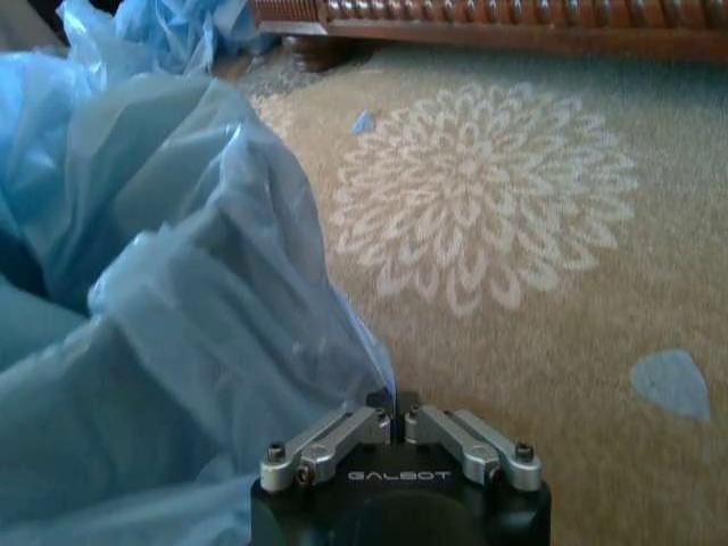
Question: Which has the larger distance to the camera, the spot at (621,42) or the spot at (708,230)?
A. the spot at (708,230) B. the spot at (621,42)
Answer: B

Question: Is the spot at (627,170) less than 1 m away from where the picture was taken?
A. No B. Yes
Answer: B

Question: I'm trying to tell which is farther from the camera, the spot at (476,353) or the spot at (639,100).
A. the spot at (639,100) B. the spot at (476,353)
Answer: A

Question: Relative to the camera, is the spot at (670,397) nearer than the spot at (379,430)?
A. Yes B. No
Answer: B

